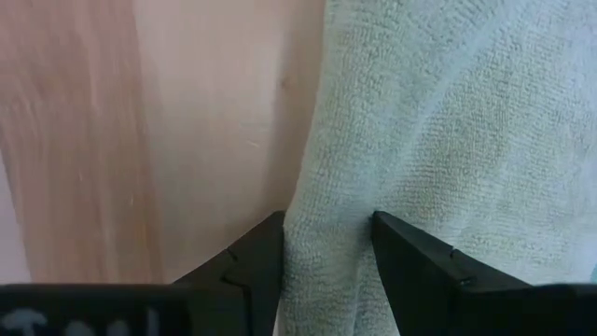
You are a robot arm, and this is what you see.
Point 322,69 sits 4in from the camera.
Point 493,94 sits 4in from the camera.
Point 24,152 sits 3in from the camera.
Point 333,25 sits 4in from the camera.
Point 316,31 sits 4in from the camera.
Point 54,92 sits 3in from the camera.
